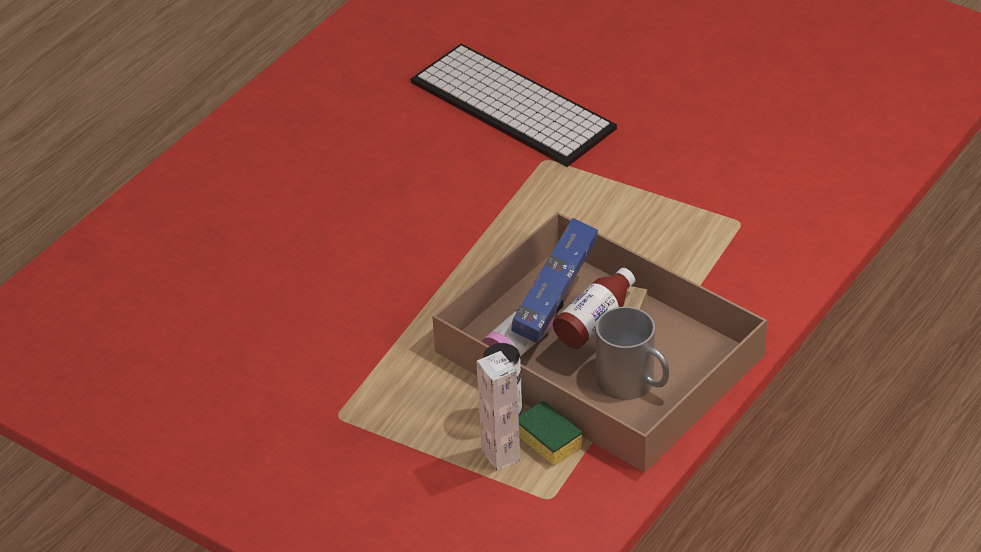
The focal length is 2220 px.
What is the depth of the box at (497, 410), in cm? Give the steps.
Actual size ≈ 5.7 cm
Edge pixels: (479, 411), (517, 409)
Size in the image = √((517 - 479)² + (411 - 409)²) = 38 px
Depth = focal length × actual size / size in the image = 2220 × 5.7 / 38 = 333.0 cm
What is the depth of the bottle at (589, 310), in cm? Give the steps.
Actual size ≈ 15.4 cm
Edge pixels: (560, 340), (630, 271)
Size in the image = √((630 - 560)² + (340 - 271)²) = 98 px
Depth = focal length × actual size / size in the image = 2220 × 15.4 / 98 = 348.9 cm
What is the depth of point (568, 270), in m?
3.335
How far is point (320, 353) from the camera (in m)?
3.390
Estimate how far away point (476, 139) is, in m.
3.752
